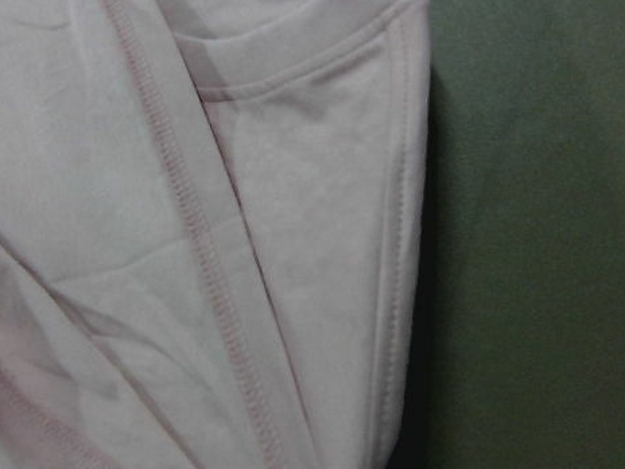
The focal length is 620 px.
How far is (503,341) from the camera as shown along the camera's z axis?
19.3 cm

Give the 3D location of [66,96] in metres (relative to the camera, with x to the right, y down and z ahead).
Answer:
(-0.092, -0.052, 0.228)

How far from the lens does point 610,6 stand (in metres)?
0.18

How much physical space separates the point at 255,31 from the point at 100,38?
0.196 ft

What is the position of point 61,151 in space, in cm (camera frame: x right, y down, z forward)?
(-9.4, -3.1, 22.9)

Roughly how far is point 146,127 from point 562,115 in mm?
138

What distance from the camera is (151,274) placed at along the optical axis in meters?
0.22

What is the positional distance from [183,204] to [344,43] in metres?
0.08

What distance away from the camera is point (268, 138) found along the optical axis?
0.690 feet

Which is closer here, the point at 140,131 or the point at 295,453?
the point at 295,453

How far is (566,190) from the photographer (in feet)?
0.62

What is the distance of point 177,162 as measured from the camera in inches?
8.57

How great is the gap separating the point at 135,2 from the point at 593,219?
0.558ft

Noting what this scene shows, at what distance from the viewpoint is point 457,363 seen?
0.20 metres

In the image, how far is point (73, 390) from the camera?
22.7cm

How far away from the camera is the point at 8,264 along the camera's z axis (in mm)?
234

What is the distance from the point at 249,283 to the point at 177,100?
2.75 inches

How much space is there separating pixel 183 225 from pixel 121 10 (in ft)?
0.27

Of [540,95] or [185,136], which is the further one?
[185,136]

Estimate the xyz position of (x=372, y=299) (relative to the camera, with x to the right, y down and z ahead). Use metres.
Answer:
(0.018, 0.020, 0.193)

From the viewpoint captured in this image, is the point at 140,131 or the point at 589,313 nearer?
the point at 589,313
